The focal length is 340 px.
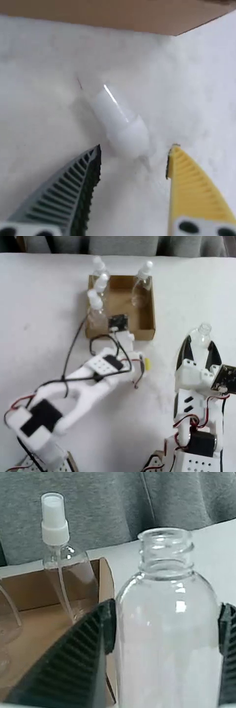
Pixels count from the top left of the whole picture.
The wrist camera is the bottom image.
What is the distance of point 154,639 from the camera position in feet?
0.421

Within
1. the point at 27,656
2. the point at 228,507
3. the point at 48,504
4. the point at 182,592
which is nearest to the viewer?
the point at 182,592

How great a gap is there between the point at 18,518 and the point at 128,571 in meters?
0.163

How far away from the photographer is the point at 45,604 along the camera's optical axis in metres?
0.413

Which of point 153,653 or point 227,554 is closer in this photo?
point 153,653

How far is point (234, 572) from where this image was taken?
401 millimetres

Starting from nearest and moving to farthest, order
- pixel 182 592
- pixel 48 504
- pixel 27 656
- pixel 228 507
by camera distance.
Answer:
pixel 182 592 < pixel 48 504 < pixel 27 656 < pixel 228 507

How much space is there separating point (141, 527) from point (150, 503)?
41mm

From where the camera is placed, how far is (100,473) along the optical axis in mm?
431

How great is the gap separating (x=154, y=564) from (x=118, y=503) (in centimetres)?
34.6

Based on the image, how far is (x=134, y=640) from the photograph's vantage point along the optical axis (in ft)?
0.434

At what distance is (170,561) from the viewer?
0.418ft

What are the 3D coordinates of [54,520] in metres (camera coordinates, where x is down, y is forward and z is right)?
(-0.057, 0.285, -0.052)

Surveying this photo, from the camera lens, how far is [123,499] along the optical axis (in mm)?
463

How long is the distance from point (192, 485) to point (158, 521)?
7.4 cm

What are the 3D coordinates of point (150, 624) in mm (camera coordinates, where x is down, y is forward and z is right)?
(13, 128, 12)

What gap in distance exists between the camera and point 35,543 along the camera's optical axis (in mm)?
492

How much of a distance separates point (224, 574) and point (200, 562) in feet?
0.143

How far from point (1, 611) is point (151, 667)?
0.282 meters

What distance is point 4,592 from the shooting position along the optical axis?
382mm

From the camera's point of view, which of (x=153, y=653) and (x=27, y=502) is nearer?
(x=153, y=653)

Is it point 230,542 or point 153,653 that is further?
point 230,542

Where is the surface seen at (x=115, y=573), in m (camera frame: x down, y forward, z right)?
(-0.022, 0.455, -0.003)
